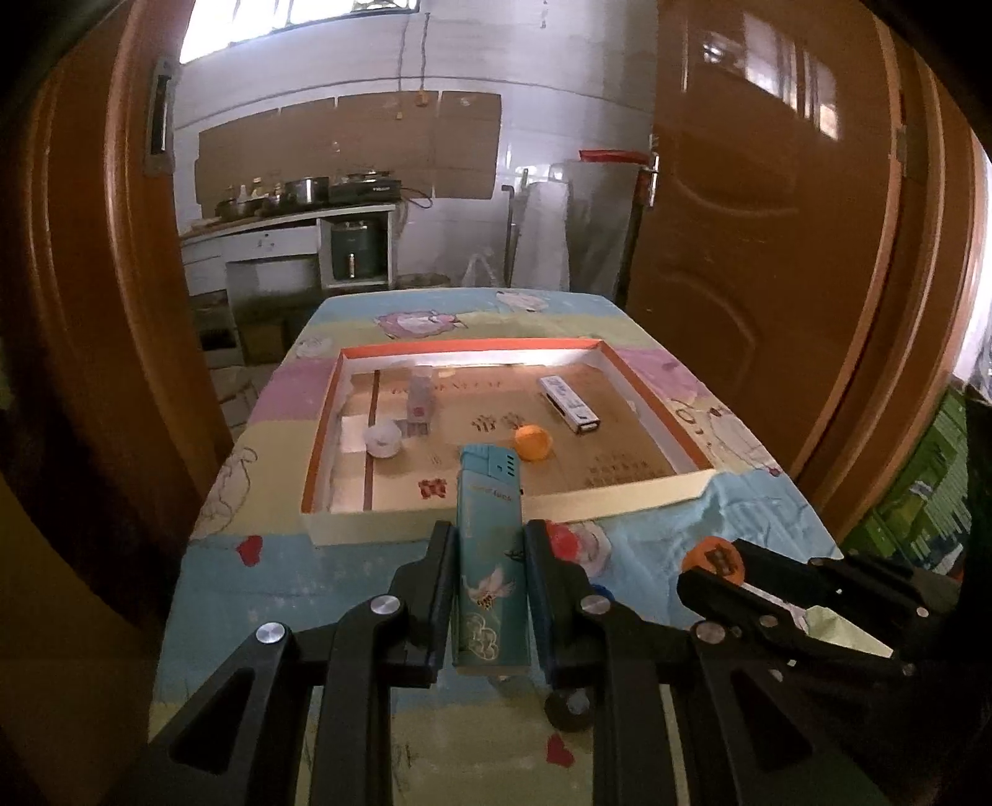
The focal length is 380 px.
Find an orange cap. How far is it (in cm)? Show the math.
Position in the image: (534, 442)
Edges: (512, 443), (552, 443)
Apparent size = 552 - 512 = 40 px
Real size ~ 3.3 cm
Depth = focal length * real size / apparent size = 380 * 3.3 / 40 = 31.4 cm
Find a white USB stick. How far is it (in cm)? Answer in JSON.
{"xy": [569, 405], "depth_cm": 34.5}
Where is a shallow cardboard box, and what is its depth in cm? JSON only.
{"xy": [599, 501], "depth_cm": 25.0}
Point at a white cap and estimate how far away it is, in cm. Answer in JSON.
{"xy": [383, 439], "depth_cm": 29.5}
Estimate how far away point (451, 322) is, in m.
0.532
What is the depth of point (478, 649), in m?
0.097
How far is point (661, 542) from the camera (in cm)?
24.6
